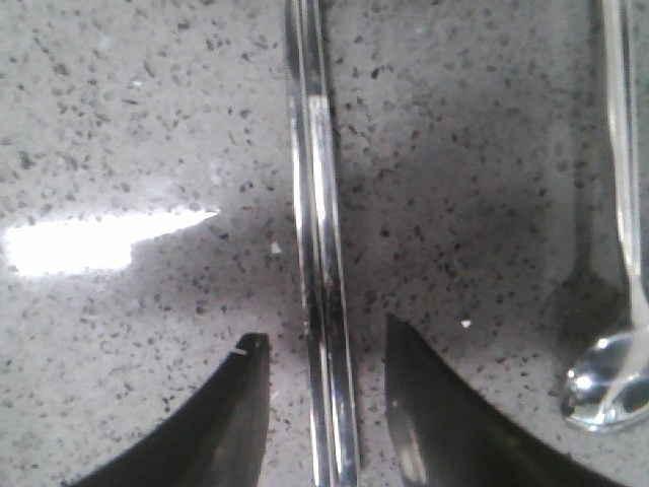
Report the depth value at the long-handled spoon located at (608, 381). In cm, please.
14.1 centimeters.
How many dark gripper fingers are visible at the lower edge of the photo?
Two gripper fingers are visible.
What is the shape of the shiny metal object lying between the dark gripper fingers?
Long, thin and straight
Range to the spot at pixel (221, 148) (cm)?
12.9 centimeters.
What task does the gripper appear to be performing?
Picking up metal utensils
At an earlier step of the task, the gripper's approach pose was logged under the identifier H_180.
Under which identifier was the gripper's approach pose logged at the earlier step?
The approach pose was logged under the identifier H_180.
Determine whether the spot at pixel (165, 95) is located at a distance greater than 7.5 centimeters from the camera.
Yes.
